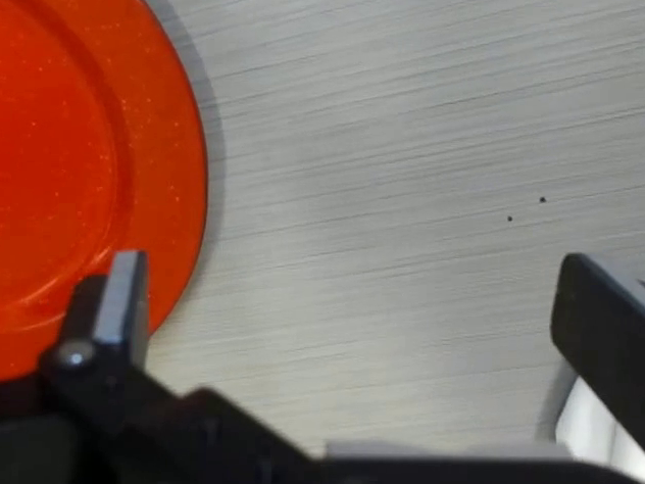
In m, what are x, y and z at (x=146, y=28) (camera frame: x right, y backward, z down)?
(-0.066, -0.273, -0.081)

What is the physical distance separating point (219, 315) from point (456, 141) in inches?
5.39

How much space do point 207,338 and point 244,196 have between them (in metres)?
0.082

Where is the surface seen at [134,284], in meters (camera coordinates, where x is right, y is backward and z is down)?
(-0.035, -0.138, 0.008)

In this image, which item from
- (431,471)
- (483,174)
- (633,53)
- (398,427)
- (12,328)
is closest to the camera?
(431,471)

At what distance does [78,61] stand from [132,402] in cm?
22.5

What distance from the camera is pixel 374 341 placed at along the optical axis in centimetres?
36.9

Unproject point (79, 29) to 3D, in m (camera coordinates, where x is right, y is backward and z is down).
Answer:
(-0.095, -0.279, -0.083)

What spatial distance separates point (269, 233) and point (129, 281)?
0.660 ft

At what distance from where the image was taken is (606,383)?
15.2 cm

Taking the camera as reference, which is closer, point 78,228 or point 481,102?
point 481,102

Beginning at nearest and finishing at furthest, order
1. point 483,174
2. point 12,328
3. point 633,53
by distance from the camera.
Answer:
point 633,53 → point 483,174 → point 12,328

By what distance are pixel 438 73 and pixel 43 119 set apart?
0.166m

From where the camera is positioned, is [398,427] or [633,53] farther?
[398,427]

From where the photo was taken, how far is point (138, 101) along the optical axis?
0.960 ft

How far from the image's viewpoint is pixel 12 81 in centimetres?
29.9

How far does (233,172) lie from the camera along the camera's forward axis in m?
0.323

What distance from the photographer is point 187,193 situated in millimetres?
313

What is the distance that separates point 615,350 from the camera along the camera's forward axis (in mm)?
148

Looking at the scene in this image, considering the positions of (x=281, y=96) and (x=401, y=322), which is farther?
(x=401, y=322)

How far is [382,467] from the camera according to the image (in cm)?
10.1

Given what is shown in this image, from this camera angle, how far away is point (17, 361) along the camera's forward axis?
355 mm

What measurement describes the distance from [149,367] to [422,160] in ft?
0.565
